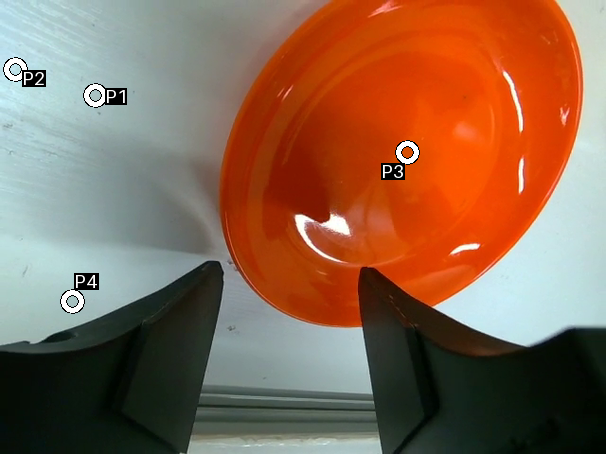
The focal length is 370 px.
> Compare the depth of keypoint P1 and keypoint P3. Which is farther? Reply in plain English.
Keypoint P3, I'd say.
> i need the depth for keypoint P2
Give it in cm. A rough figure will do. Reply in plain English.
I'd say 10 centimetres.
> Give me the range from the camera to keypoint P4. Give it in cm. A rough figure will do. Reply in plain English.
Somewhere near 15 centimetres.
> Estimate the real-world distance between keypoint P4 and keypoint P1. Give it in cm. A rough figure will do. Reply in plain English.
Best guess: 8 centimetres.
